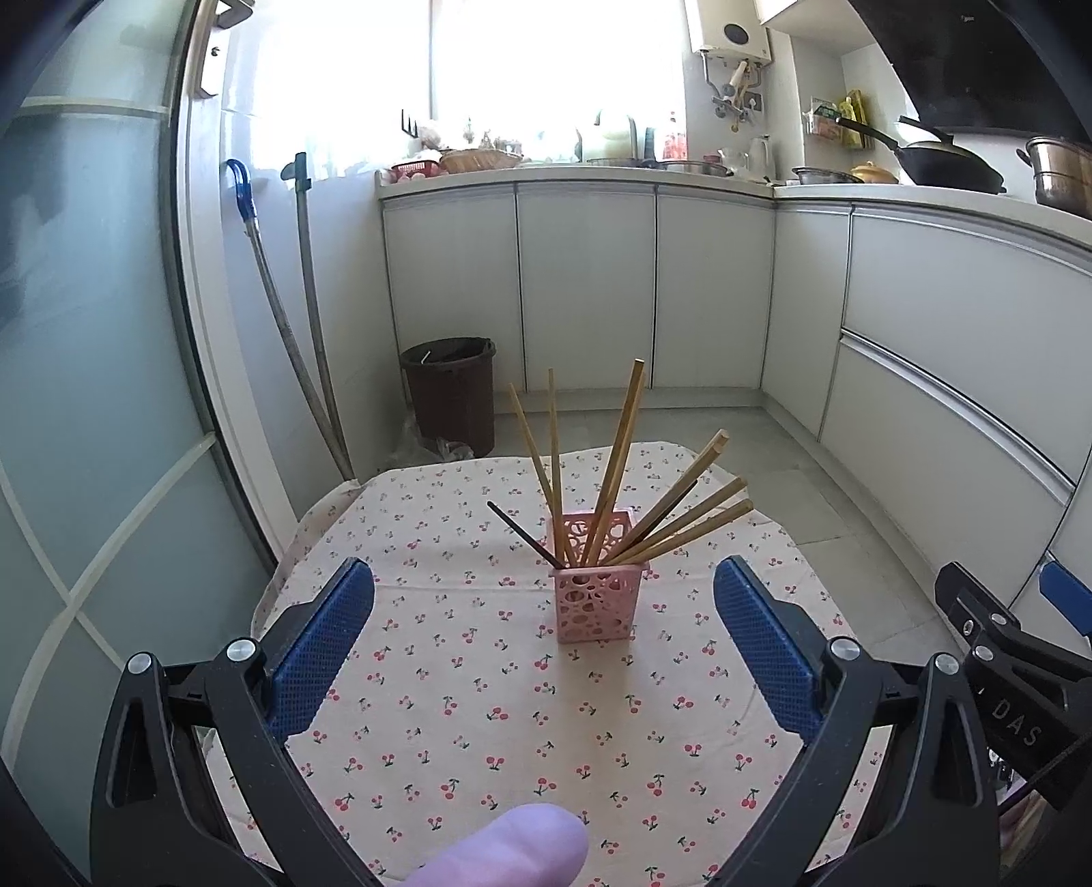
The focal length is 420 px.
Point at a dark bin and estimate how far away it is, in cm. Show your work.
Pixel: (451, 393)
Endpoints: (410, 396), (493, 397)
Span in the image = sqrt((493 - 410)^2 + (397 - 396)^2) = 83 px
Actual span ≈ 22.1 cm
Distance = focal length * actual span / span in the image = 420 * 22.1 / 83 = 111.8 cm
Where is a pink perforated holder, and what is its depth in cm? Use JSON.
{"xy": [598, 604], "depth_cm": 32.6}
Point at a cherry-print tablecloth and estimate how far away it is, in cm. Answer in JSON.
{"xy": [478, 717], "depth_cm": 28.8}
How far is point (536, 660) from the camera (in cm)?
33.9
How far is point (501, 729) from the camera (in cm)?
27.9
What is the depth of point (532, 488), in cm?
56.1
